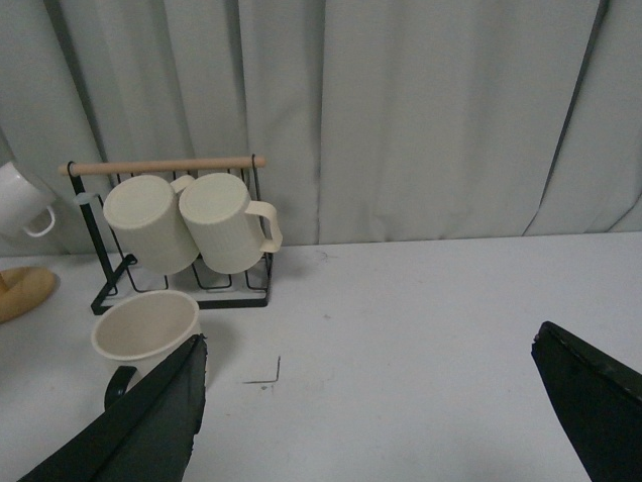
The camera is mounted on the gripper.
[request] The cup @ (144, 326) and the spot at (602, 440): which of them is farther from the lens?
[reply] The more distant is the cup @ (144, 326).
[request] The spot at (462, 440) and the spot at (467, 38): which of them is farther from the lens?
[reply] The more distant is the spot at (467, 38).
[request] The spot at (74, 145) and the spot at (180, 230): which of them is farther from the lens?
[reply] The more distant is the spot at (74, 145).
